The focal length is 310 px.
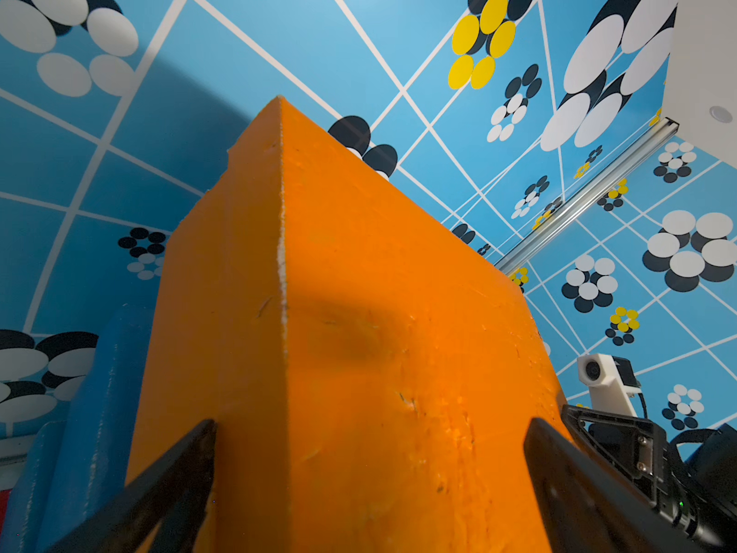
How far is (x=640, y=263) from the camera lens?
609mm

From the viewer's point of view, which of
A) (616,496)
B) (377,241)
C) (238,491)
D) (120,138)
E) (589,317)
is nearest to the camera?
(616,496)

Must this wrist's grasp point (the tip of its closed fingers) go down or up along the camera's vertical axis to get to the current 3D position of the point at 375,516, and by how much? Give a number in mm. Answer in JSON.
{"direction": "down", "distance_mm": 22}

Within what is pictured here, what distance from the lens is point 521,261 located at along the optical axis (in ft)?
2.420

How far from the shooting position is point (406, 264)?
0.573 ft

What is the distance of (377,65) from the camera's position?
277 millimetres

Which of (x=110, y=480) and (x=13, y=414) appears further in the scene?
(x=13, y=414)

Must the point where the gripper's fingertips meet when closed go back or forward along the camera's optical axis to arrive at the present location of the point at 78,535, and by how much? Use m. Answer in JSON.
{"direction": "back", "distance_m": 0.036}

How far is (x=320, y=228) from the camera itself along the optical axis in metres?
0.127

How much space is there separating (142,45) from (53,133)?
0.280 ft

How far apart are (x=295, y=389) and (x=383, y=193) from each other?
12.5 centimetres

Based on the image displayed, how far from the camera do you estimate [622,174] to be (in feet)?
2.067

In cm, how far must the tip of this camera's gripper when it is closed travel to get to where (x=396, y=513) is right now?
2.8

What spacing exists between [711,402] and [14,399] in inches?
39.42

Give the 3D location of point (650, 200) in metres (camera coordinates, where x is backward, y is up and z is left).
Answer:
(-0.607, 0.140, -0.554)

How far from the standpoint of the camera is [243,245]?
12.3cm

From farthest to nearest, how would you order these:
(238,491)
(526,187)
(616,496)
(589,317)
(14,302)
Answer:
1. (589,317)
2. (526,187)
3. (14,302)
4. (238,491)
5. (616,496)

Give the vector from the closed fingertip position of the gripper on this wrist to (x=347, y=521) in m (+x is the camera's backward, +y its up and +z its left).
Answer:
(0.008, -0.018, 0.005)

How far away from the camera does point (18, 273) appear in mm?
263

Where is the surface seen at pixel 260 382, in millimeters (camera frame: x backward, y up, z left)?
(-96, -30, 33)

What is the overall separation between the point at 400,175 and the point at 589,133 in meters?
0.378

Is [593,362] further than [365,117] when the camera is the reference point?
Yes

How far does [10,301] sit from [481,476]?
40.2 centimetres

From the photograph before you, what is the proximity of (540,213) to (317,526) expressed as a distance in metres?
0.722

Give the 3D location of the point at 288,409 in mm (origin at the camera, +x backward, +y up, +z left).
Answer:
(-88, -34, 22)

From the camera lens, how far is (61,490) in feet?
0.629

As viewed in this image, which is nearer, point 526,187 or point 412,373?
point 412,373
